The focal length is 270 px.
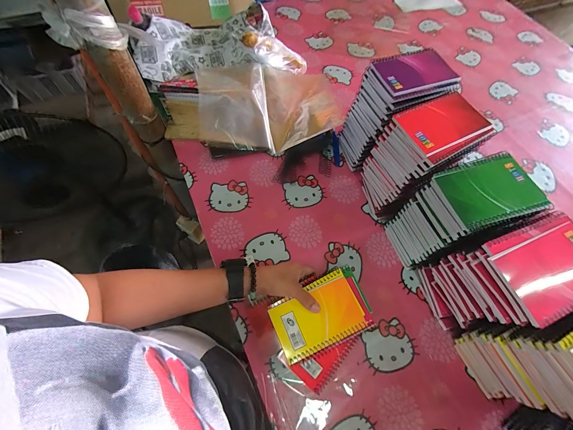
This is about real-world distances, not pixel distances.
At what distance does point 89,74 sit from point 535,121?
7.425ft

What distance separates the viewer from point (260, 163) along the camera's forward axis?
0.589 meters

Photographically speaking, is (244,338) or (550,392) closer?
(550,392)

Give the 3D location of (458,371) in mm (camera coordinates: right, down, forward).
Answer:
(276, 251, 425)

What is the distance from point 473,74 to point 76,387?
3.337 feet

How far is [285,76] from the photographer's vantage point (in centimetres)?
67.8

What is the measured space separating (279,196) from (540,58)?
91.3cm

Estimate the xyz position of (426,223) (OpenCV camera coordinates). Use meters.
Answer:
(0.223, 0.013, 0.420)

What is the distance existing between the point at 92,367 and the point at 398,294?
0.447 meters

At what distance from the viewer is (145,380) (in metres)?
0.195

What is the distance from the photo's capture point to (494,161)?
0.383 meters

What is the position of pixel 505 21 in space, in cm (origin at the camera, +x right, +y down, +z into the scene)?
(72.1, -63.7, 87.5)

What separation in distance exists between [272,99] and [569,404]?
2.288ft

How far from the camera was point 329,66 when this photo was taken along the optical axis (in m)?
0.733

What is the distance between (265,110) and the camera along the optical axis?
589 millimetres

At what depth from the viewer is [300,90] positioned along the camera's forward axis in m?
0.656

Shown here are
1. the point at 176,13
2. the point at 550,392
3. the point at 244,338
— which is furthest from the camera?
the point at 176,13

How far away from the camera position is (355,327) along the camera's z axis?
1.321ft

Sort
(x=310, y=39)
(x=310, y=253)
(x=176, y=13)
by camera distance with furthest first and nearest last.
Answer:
(x=310, y=39), (x=176, y=13), (x=310, y=253)

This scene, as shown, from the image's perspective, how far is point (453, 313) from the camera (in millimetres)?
422

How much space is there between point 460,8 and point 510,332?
105.1 centimetres

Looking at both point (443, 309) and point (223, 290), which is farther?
point (443, 309)

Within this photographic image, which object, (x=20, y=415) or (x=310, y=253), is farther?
(x=310, y=253)
